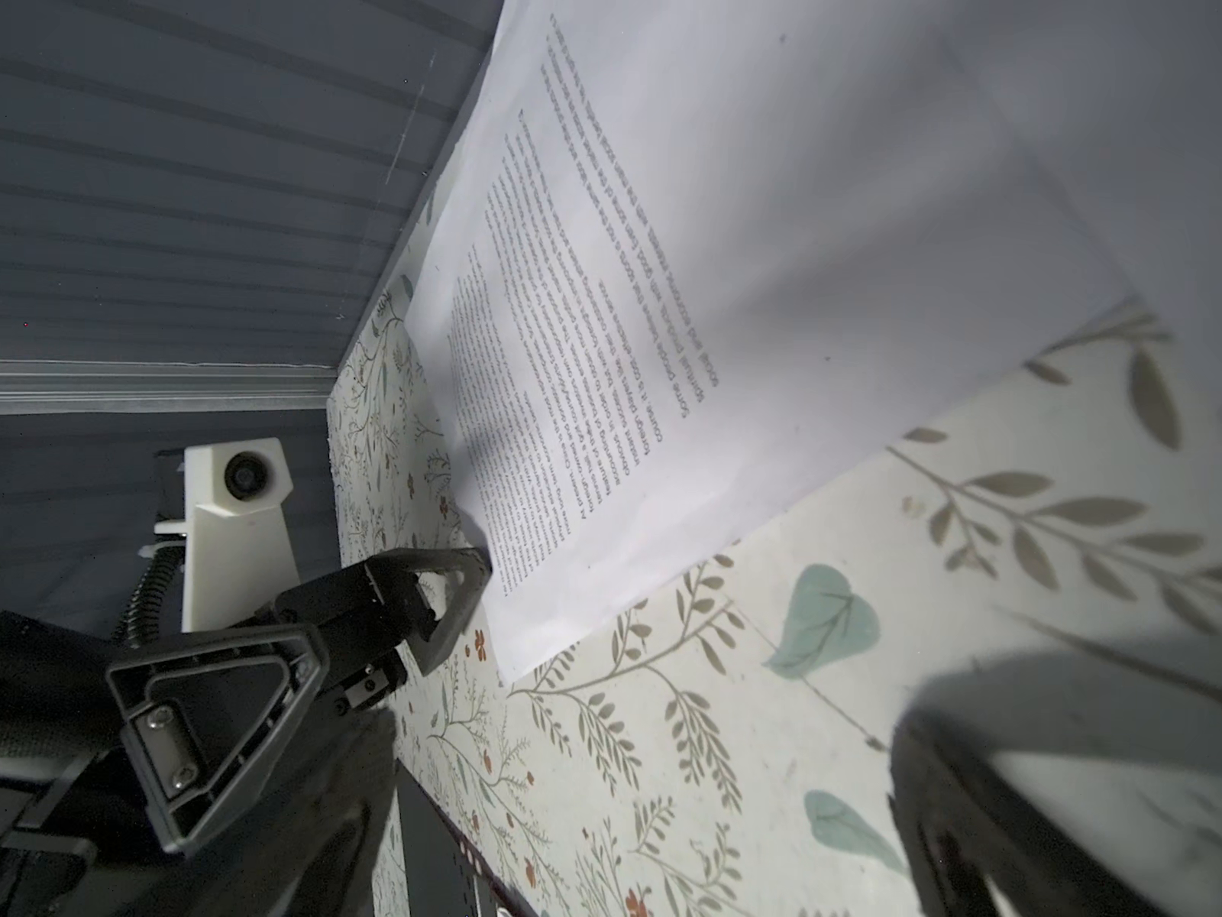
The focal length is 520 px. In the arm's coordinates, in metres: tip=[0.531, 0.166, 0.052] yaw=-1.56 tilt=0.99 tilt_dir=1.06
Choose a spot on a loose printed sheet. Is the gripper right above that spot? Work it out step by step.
Loose printed sheet: pixel (730, 316)
Spot straight below the gripper: (776, 677)
Offset right in the image: about -0.011 m
Offset up in the image: about 0.078 m
Image right, in the arm's axes = (cos(yaw), sin(yaw)) = (cos(-1.56), sin(-1.56)) = (0.011, -1.000)
Image up, in the arm's axes = (-sin(yaw), cos(yaw)) = (1.000, 0.011)
Move = offset right * image right + offset up * image up = -0.011 * (0.011, -1.000) + 0.078 * (1.000, 0.011) = (0.078, 0.012) m
Target = tip + move = (0.531, 0.166) + (0.078, 0.012) = (0.609, 0.178) m
Distance to move = sqrt(0.078^2 + 0.012^2) = 0.079 m
Lined up (within 0.02 m)? 0.079 >= 0.02, so no
